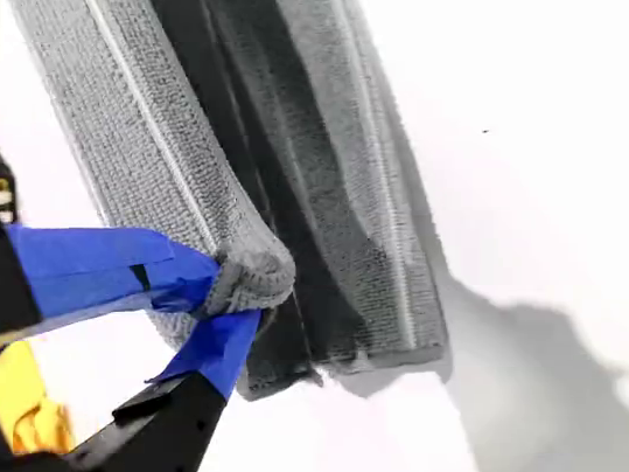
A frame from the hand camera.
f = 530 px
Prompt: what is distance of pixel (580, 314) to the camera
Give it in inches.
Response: 5.9

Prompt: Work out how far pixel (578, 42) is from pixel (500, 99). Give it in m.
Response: 0.024

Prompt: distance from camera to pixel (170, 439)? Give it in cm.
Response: 9.3

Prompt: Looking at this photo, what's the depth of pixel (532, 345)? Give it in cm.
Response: 16.1

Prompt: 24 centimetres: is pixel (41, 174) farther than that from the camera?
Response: Yes.

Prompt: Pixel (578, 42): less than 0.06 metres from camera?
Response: No.

